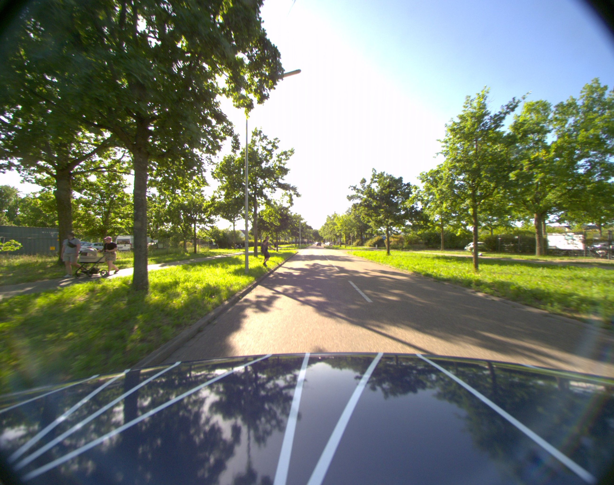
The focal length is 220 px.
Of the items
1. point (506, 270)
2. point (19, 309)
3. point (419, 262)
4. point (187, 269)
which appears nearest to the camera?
point (19, 309)

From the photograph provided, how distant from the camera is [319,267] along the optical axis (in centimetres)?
1452

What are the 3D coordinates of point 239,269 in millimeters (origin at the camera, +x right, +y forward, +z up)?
(-3714, 11641, -1343)

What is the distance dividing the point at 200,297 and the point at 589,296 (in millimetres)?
11298

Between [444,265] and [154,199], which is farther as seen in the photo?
[154,199]

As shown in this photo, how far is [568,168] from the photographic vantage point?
14.4 m

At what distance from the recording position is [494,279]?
9601 mm

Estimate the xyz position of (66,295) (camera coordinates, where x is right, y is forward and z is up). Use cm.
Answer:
(-660, 589, -137)

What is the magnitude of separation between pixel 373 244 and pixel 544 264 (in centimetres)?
3954

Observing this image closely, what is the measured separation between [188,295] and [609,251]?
26689 millimetres

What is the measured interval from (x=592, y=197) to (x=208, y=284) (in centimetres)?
2204

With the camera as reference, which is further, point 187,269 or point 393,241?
point 393,241

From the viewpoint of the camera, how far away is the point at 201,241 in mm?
30206

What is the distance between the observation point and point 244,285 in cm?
722

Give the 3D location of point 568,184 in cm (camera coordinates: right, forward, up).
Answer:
(1805, 1496, 421)

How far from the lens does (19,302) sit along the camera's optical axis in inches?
209

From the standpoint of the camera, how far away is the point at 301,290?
7.74m

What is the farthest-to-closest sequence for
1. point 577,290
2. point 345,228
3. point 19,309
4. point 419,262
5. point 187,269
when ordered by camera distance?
point 345,228 > point 419,262 > point 187,269 > point 577,290 > point 19,309

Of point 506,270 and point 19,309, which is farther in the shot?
point 506,270

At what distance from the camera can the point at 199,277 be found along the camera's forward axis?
373 inches

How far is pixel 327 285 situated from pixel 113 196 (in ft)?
62.2

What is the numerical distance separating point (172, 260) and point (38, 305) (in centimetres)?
1277

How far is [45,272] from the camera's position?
9696mm
